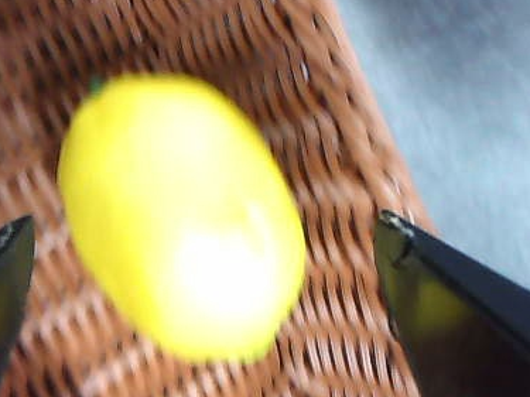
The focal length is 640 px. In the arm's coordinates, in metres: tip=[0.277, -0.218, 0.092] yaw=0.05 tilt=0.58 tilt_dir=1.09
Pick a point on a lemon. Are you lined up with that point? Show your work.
Lemon: at (184, 215)
Where the gripper would land: (180, 229)
Error right in the image ≈ 0.001 m
Error up in the image ≈ 0.003 m
Image right, in the arm's axes = (cos(yaw), sin(yaw)) = (cos(0.05), sin(0.05)) = (0.999, 0.050)
Image up, in the arm's axes = (-sin(yaw), cos(yaw)) = (-0.050, 0.999)
Move = error right · image right + error up · image up = 0.001 · (0.999, 0.050) + 0.003 · (-0.050, 0.999) = (0.001, 0.003) m
New position = tip + move = (0.277, -0.218) + (0.001, 0.003) = (0.278, -0.215) m
Distance to move = √(0.001² + 0.003²) = 0.003 m
Lined up (within 0.02 m)? 0.003 < 0.02, so yes
